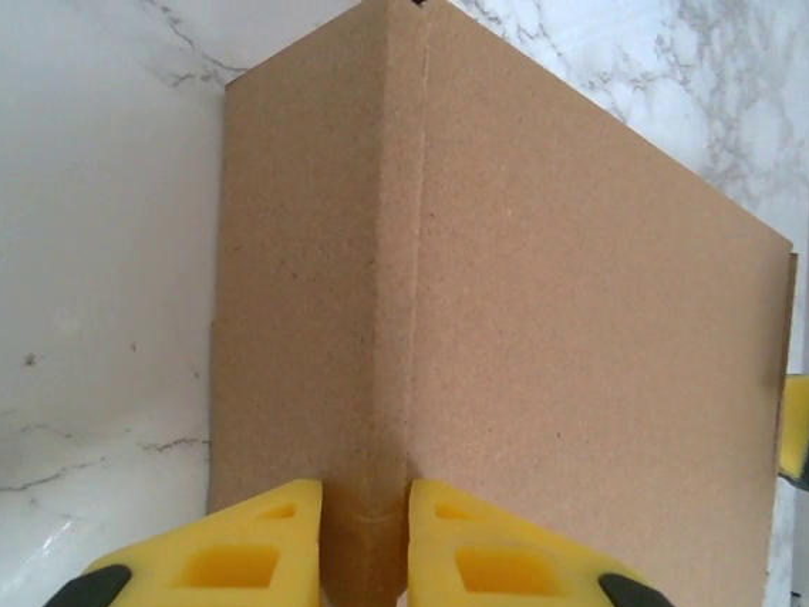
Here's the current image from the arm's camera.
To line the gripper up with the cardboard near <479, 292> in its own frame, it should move 2.1 cm to the right and 2.9 cm up.
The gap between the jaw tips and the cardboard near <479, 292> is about 4.5 cm.
